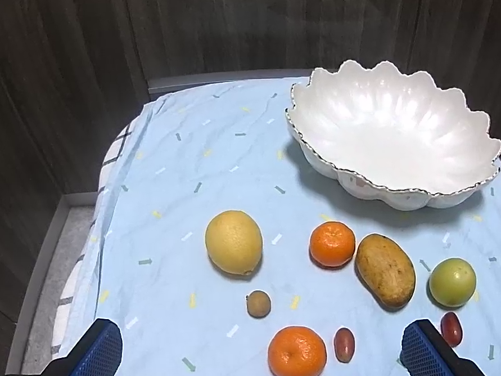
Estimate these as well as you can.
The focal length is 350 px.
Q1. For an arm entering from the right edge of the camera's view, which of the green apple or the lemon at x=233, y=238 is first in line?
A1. The green apple.

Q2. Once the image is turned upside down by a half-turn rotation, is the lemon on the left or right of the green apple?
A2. Right.

